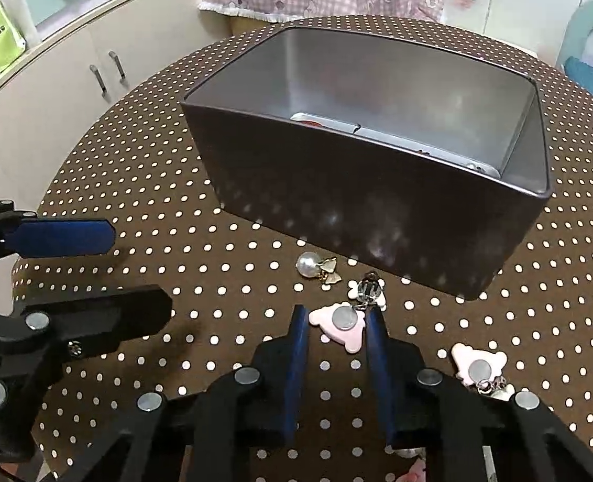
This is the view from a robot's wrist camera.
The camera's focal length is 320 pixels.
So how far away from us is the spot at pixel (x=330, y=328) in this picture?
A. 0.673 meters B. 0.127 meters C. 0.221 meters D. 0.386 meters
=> B.
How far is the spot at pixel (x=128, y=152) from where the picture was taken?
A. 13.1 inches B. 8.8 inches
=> B.
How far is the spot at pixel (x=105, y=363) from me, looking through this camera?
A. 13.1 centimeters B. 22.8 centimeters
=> A.
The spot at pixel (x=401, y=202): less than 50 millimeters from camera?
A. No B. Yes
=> A.
